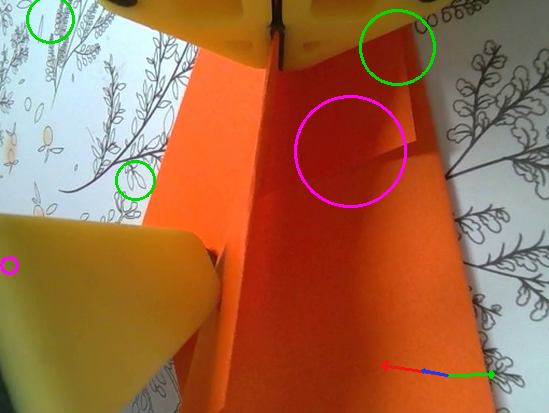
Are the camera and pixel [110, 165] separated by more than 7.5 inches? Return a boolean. false
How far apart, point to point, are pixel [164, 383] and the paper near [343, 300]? approximately 3.2 inches
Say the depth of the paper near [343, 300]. approximately 3.7 inches
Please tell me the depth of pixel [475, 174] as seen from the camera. approximately 3.0 inches
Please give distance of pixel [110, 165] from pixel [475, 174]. approximately 4.8 inches
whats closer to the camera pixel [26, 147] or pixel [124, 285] pixel [124, 285]
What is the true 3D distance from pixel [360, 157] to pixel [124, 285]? approximately 2.1 inches
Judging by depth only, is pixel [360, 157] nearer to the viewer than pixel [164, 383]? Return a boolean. true
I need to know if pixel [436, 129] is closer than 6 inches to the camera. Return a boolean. true
